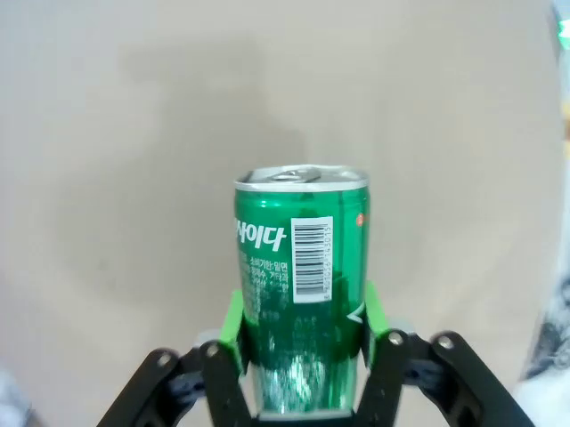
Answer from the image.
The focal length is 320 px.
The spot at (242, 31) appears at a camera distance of 16 centimetres.
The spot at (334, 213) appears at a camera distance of 10 centimetres.
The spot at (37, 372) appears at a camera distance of 21 centimetres.
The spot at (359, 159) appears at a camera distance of 20 centimetres.
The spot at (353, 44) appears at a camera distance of 17 centimetres.
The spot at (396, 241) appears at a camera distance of 22 centimetres.
